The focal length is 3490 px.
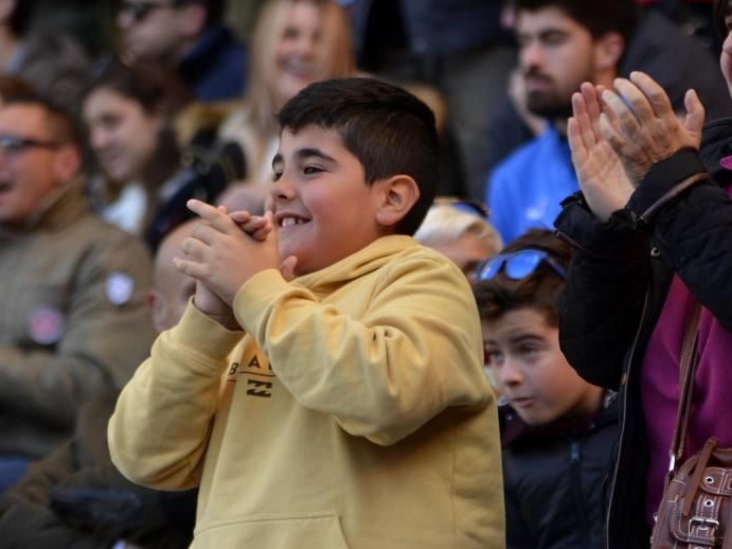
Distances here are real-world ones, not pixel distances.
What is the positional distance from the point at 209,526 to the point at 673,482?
1.00 metres

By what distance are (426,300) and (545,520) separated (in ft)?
6.47

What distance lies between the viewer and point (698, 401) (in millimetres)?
6423

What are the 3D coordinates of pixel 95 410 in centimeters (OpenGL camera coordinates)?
(-74, -37, -952)

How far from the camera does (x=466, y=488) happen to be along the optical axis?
663 cm

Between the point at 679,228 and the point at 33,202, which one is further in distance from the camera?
the point at 33,202

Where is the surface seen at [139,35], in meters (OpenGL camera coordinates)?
(-1.08, 1.14, -16.70)

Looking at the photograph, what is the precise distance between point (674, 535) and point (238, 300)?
3.04 feet

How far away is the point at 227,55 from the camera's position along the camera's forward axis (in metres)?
16.6

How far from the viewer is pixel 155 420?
6.83 metres

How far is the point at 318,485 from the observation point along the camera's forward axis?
21.3 ft

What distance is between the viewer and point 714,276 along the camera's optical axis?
19.4 ft

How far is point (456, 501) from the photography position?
21.6ft

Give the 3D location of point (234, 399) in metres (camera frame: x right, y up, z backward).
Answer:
(-0.26, -0.24, -6.87)

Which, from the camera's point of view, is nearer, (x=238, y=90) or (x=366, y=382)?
(x=366, y=382)

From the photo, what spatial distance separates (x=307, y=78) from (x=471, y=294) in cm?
749

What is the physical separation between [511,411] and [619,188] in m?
2.37

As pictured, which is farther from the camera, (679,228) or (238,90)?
(238,90)

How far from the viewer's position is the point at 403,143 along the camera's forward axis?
7150 millimetres

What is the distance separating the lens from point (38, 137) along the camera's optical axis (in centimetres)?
1356

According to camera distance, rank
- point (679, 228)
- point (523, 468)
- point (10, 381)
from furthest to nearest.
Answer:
point (10, 381), point (523, 468), point (679, 228)

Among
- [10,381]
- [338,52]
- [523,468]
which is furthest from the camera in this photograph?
[338,52]

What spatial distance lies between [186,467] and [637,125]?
52.0 inches
